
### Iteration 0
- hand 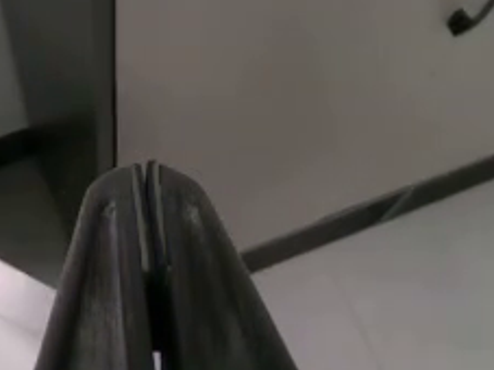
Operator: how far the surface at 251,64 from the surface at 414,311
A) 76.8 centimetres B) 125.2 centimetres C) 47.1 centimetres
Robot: A) 76.8 centimetres
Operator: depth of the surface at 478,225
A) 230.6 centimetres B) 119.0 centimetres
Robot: B) 119.0 centimetres

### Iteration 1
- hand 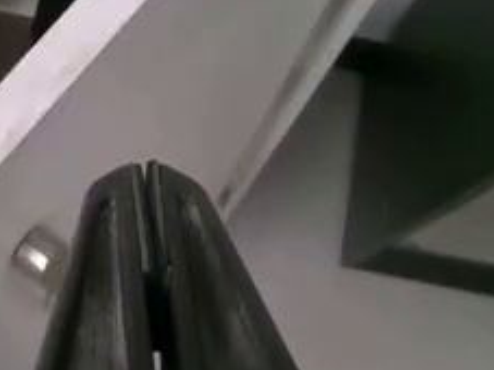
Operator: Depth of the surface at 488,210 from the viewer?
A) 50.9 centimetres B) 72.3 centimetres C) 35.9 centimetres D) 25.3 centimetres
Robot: B) 72.3 centimetres

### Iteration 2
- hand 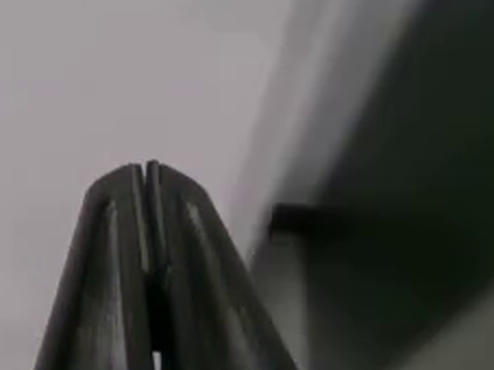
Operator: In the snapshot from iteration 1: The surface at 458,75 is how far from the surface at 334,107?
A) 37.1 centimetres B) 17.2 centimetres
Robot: A) 37.1 centimetres
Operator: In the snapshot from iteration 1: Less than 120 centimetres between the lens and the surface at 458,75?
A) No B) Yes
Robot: B) Yes
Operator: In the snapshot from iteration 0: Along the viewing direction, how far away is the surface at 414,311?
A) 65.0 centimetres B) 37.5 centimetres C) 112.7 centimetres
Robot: C) 112.7 centimetres
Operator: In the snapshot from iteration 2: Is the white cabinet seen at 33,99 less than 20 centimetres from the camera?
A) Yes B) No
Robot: B) No
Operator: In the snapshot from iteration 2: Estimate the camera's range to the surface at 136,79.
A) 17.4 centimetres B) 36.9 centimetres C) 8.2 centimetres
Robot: B) 36.9 centimetres
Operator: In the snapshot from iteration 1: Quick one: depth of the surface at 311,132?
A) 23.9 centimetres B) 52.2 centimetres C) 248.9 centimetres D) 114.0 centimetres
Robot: D) 114.0 centimetres
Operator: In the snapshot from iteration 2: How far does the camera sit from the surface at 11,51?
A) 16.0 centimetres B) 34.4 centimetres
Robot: B) 34.4 centimetres
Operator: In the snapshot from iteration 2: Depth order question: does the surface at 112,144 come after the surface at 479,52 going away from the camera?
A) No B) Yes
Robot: A) No
